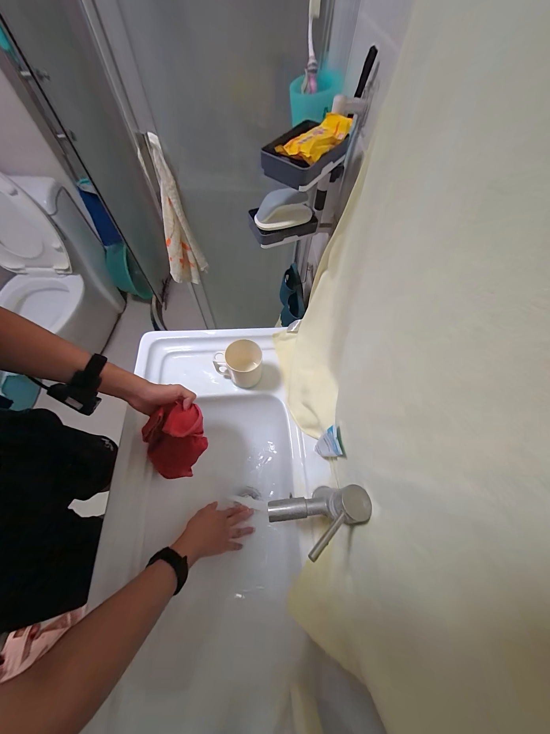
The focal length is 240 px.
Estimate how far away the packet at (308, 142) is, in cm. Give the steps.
Endpoints: (289, 157), (350, 118)
Physical size ≈ 10.9 cm
Size in pixels = sqrt((350 - 289)^2 + (157 - 118)^2) = 72 px
Distance from the camera = focal length * physical size / size in pixels = 240 * 10.9 / 72 = 36.3 cm
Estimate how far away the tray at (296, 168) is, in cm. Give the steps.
Endpoints: (286, 186), (349, 136)
Physical size ≈ 12.4 cm
Size in pixels = sqrt((349 - 286)^2 + (186 - 136)^2) = 80 px
Distance from the camera = focal length * physical size / size in pixels = 240 * 12.4 / 80 = 37.2 cm
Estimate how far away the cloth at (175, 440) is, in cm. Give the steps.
Endpoints: (175, 402), (175, 479)
Physical size ≈ 14.8 cm
Size in pixels = 479 - 402 = 77 px
Distance from the camera = focal length * physical size / size in pixels = 240 * 14.8 / 77 = 46.1 cm
